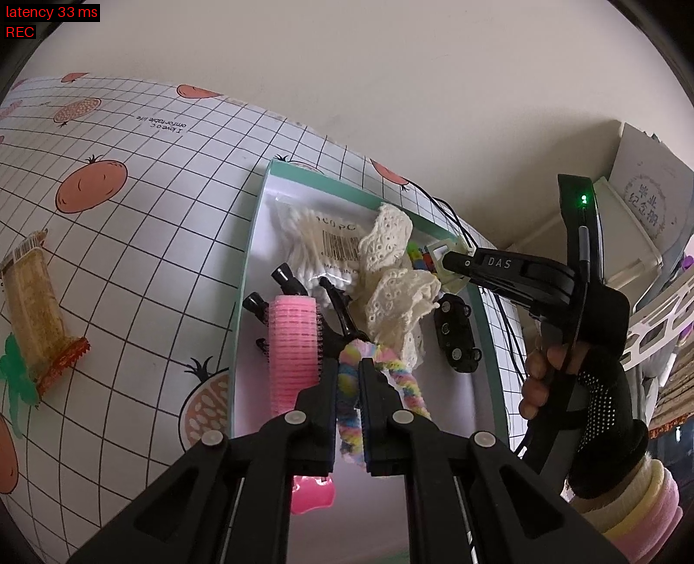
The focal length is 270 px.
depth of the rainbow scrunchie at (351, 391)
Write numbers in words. Eleven centimetres
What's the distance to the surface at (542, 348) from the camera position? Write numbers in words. Fifteen centimetres
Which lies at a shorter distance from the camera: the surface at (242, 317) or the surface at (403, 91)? The surface at (242, 317)
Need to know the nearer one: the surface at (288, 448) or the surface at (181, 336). The surface at (288, 448)
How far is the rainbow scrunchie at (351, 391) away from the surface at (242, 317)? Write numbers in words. Eight centimetres
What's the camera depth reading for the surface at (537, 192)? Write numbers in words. Thirty-nine centimetres
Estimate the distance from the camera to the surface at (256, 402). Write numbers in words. Fourteen centimetres
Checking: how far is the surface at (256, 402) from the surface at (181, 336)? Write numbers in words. Six centimetres
